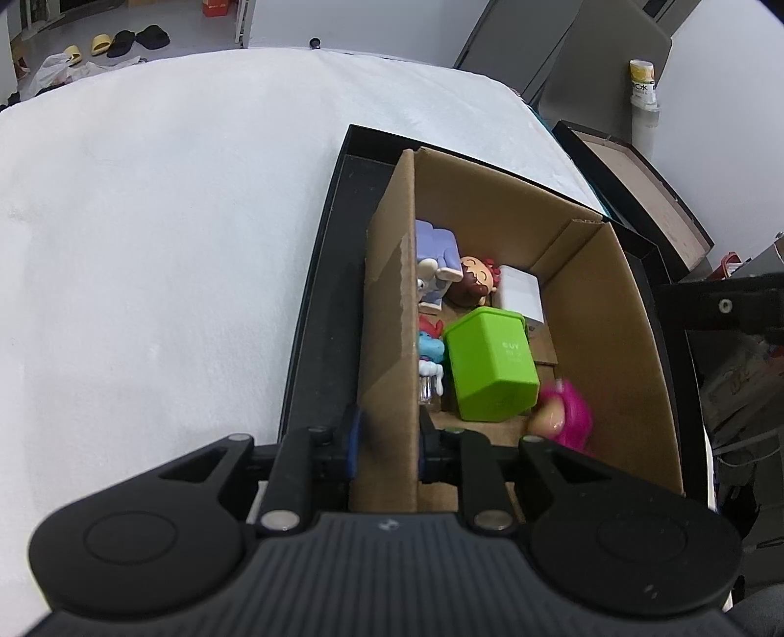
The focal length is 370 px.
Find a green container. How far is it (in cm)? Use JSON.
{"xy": [494, 370], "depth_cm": 18.9}
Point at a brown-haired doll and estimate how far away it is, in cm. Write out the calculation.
Location: (480, 275)
Edges: (464, 307), (484, 259)
Apparent span = √((484 - 464)² + (307 - 259)²) = 52 px
Actual span ≈ 3.8 cm
Distance = focal length · actual span / apparent span = 370 · 3.8 / 52 = 27.0 cm
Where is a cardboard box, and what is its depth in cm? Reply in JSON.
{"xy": [504, 217], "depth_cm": 23.7}
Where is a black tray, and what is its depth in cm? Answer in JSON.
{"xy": [328, 337], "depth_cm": 23.6}
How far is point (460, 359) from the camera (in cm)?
21.1
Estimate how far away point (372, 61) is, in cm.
43.3
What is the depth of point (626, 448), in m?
0.183
